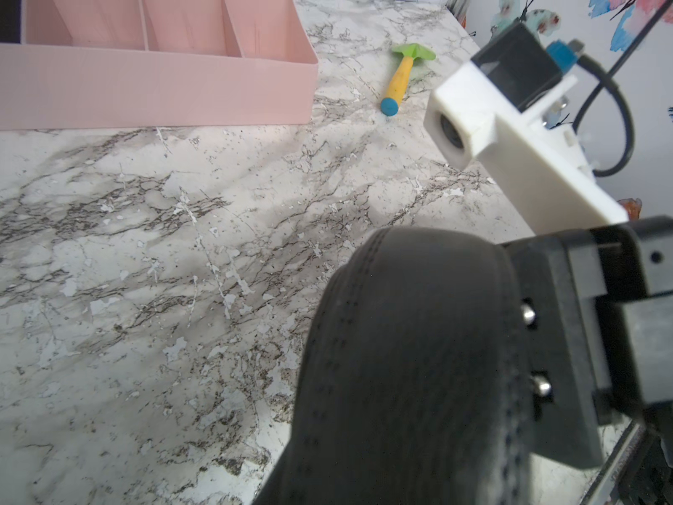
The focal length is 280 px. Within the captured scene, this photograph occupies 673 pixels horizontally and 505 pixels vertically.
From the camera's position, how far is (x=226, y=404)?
211mm

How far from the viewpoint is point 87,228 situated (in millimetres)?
243

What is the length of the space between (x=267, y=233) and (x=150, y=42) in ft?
0.794

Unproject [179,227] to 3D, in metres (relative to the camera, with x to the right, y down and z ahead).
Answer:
(-0.132, -0.019, 0.259)

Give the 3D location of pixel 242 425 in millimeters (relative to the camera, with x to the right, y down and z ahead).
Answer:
(-65, 115, 207)

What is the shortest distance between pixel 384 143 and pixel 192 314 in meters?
0.283

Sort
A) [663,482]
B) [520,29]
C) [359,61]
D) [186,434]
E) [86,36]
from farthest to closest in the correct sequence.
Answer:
[359,61] → [86,36] → [663,482] → [186,434] → [520,29]

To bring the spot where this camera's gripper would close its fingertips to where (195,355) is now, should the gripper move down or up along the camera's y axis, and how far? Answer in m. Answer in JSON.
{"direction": "down", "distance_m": 0.020}

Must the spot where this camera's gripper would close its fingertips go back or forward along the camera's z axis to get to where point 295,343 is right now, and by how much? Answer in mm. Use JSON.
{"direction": "forward", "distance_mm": 144}

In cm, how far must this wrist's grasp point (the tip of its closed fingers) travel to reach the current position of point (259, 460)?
3.5

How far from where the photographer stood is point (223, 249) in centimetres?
25.9

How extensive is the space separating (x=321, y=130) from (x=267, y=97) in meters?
0.073

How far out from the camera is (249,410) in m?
0.212

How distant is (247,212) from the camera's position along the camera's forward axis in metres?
0.280

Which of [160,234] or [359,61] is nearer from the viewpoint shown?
[160,234]

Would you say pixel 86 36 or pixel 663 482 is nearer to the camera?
pixel 663 482

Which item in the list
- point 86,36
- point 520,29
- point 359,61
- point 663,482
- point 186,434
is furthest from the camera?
point 359,61

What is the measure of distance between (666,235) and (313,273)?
23.1 centimetres

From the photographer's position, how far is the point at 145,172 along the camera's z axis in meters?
0.274

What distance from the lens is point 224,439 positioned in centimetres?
20.2

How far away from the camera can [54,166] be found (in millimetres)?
258

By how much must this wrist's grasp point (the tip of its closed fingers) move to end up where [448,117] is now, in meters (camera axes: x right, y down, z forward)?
(0.030, -0.098, 0.005)

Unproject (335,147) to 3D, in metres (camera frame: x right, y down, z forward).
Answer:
(0.001, -0.118, 0.343)

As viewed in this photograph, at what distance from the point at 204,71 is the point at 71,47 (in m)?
0.082

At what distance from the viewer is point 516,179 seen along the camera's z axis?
10.3cm

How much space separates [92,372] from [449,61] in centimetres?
62.2
